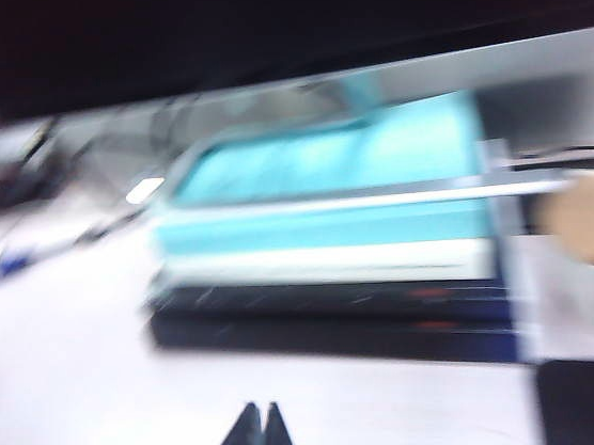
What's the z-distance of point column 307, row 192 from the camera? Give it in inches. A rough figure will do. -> 15
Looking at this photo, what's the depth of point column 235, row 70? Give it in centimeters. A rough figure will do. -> 36
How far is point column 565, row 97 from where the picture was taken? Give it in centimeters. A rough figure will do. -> 49
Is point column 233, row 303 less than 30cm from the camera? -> No.
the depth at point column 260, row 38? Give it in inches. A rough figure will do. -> 13
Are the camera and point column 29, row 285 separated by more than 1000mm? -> No.
